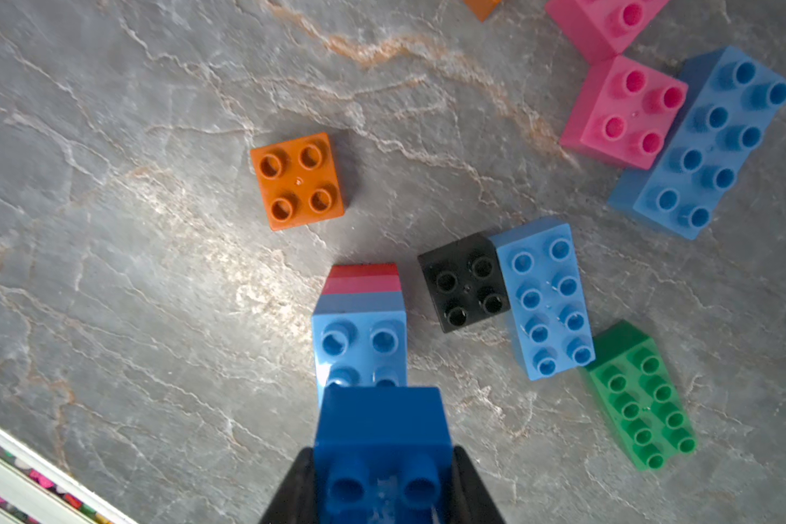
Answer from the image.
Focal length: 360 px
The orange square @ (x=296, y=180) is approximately 3.2cm in width.
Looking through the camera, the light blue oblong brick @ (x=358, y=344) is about 12.2cm away.
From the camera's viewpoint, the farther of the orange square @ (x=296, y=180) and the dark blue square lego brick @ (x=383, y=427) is the orange square.
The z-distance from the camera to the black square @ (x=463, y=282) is 15.7cm.
